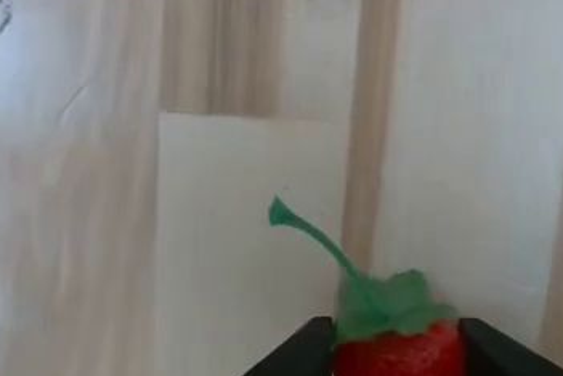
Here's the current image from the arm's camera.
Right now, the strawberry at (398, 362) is 1.0 cm from the gripper tips.
